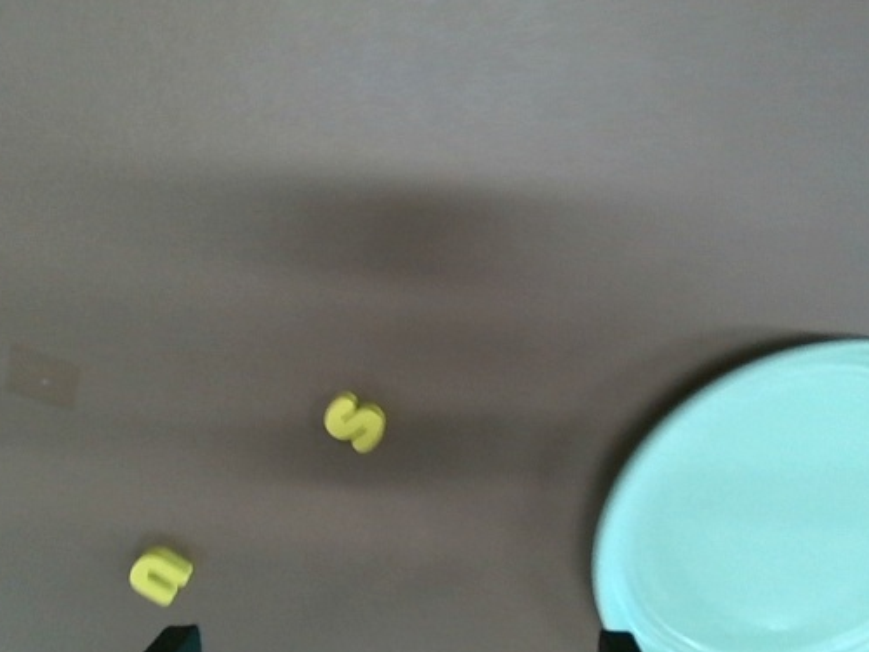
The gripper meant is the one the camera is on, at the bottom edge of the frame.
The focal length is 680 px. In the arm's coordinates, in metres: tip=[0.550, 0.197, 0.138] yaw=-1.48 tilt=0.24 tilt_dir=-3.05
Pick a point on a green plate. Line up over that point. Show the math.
Green plate: at (810, 529)
Where the gripper would land: (422, 425)
Gap right in the picture ≈ 0.182 m
Gap up in the picture ≈ -0.054 m
Picture right, in the arm's axes = (cos(yaw), sin(yaw)) = (cos(-1.48), sin(-1.48)) = (0.091, -0.996)
Picture up, in the arm's axes = (-sin(yaw), cos(yaw)) = (0.996, 0.091)
Move = gap right × picture right + gap up × picture up = 0.182 × (0.091, -0.996) + (-0.054) × (0.996, 0.091) = (-0.037, -0.186) m
Goal = tip + move = (0.550, 0.197) + (-0.037, -0.186) = (0.513, 0.011) m
Length of the move = √((-0.037)² + (-0.186)²) = 0.190 m
Lined up before the move (within 0.02 m)? 0.190 ≥ 0.02, so no
